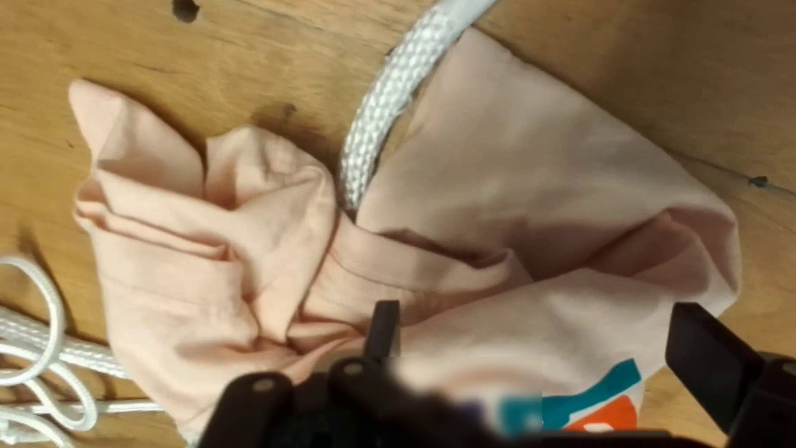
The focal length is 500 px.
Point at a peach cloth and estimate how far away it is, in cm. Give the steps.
Pixel: (537, 232)
Edges: (95, 255), (710, 192)
Span in the image = sqrt((710 - 95)^2 + (255 - 192)^2) = 618 px
Physical span ≈ 21.8 cm
Distance = focal length * physical span / span in the image = 500 * 21.8 / 618 = 17.6 cm
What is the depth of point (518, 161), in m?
0.18
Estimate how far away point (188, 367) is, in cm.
17.9
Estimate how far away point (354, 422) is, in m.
0.11
